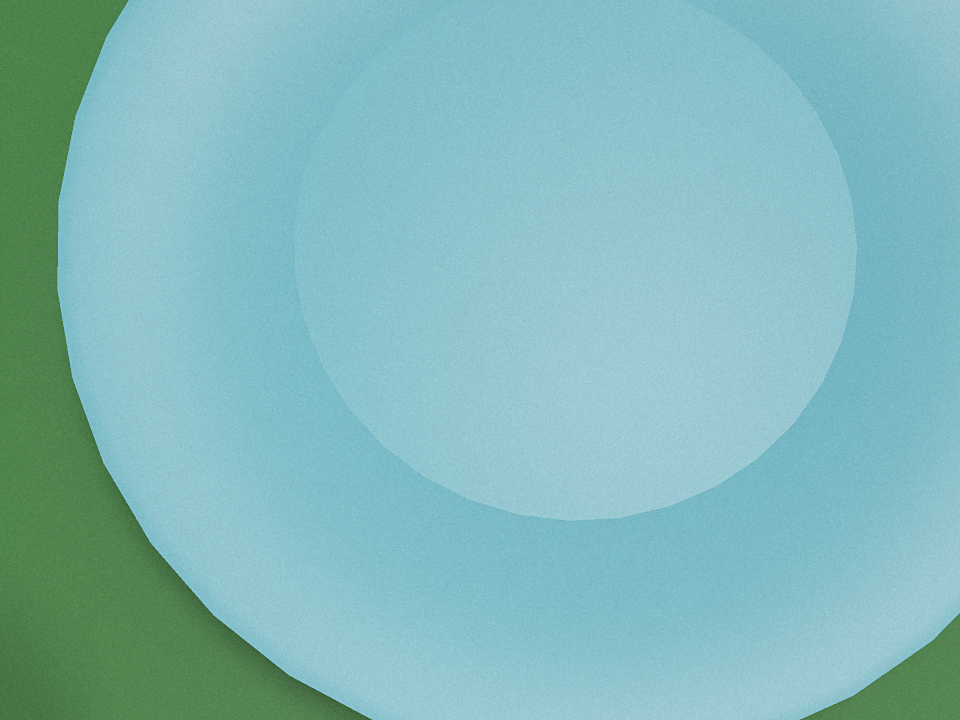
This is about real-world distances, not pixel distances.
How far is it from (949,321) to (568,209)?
0.234 feet

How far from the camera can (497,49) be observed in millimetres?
234

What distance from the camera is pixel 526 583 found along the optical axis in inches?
8.26

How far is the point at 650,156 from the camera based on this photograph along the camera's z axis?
0.230 metres

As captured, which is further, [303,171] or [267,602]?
[303,171]

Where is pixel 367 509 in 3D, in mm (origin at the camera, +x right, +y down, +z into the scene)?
(-20, 26, 213)

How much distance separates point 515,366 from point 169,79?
0.271ft

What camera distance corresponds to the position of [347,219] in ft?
0.748

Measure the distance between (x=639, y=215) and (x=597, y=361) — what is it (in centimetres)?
2.9

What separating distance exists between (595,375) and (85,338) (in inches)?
3.56

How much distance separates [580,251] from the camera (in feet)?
0.743

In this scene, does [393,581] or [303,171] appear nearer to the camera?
[393,581]

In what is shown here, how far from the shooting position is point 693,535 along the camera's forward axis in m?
0.213

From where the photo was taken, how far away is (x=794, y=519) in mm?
211

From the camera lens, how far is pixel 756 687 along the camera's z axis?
20.0 centimetres

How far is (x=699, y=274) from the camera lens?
225 millimetres

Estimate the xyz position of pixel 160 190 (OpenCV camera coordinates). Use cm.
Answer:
(-5.8, -3.1, 22.0)

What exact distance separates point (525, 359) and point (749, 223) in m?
0.049

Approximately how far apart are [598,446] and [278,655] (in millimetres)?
67

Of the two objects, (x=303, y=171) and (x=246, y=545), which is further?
(x=303, y=171)

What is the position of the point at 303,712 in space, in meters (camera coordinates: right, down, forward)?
(-0.031, 0.062, 0.215)
